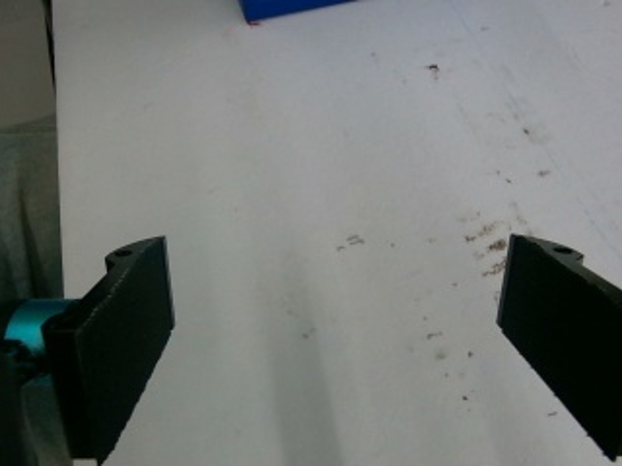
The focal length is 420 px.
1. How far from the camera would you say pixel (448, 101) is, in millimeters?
Close to 287 millimeters.
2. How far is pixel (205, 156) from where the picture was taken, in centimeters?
About 26.5 centimeters from the camera.
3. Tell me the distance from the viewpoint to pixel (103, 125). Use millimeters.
Pixel (103, 125) sits about 273 millimeters away.
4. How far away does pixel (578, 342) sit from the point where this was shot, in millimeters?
Close to 82 millimeters.
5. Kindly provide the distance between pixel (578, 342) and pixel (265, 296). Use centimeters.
Just about 16.6 centimeters.
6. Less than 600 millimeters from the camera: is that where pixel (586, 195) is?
yes
